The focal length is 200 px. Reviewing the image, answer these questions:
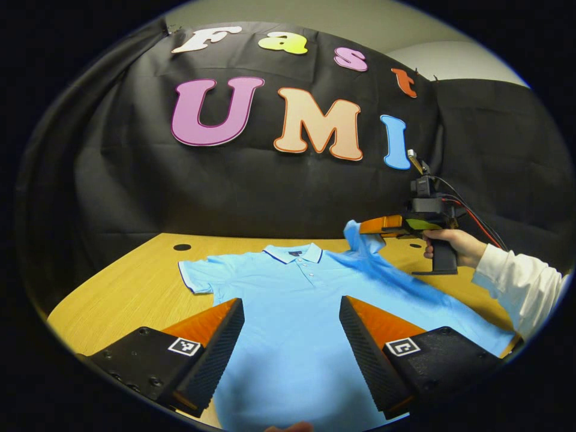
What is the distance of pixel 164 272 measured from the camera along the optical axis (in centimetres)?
32.1

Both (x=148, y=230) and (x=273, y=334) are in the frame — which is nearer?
(x=273, y=334)

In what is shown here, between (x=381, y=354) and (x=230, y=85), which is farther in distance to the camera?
(x=230, y=85)

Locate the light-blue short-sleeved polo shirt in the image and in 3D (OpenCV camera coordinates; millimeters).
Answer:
(294,318), at (9, 167, 240)

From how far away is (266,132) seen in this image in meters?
0.580

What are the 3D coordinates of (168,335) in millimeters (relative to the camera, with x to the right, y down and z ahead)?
(-63, 70, 66)

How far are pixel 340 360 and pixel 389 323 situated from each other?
4.84 inches

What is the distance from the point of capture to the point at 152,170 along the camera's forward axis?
51.8cm

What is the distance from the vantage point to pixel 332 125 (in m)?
0.617

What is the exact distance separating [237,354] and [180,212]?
0.557 meters

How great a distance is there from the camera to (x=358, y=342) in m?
0.085

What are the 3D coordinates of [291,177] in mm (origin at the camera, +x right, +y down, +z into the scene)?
(10, -146, 626)

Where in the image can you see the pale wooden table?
[132,288]

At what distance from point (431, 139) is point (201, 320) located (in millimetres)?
1134

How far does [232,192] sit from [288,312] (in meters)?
0.464

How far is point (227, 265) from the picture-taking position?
402mm

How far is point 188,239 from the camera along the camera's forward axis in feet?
1.794

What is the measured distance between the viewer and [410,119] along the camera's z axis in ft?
2.203

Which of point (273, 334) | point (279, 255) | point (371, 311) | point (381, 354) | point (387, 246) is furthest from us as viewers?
point (387, 246)
